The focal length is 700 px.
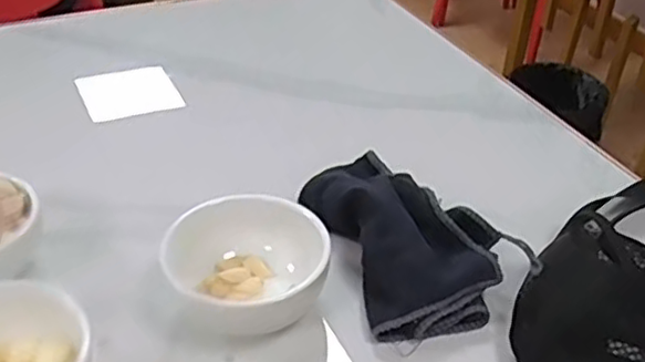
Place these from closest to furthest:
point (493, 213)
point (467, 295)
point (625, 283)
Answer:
point (625, 283)
point (467, 295)
point (493, 213)

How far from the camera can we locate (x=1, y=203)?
0.446m

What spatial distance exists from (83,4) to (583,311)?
1.187 m

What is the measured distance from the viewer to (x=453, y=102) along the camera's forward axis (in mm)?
643

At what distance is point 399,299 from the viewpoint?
41.5 cm

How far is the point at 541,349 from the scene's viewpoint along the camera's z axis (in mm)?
385

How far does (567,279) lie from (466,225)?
0.245ft

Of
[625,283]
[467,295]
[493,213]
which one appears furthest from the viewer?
[493,213]

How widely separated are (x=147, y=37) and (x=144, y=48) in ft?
0.071

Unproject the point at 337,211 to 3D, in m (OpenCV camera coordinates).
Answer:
(0.012, 0.022, 0.481)

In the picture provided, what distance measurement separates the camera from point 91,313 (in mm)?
437

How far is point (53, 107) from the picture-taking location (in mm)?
644

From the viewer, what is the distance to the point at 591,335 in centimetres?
38.2

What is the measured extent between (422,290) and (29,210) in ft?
0.806

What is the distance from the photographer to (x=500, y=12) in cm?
259.6

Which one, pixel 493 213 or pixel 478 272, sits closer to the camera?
pixel 478 272

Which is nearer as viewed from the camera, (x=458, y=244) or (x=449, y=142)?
(x=458, y=244)

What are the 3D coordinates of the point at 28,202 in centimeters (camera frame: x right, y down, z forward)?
(-18.0, 1.4, 45.7)

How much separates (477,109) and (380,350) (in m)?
0.297

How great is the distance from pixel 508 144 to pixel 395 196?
7.36 inches

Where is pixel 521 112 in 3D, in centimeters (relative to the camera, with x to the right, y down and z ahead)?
(18.1, -6.2, 62.0)

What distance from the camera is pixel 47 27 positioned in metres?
0.733

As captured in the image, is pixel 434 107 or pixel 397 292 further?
pixel 434 107
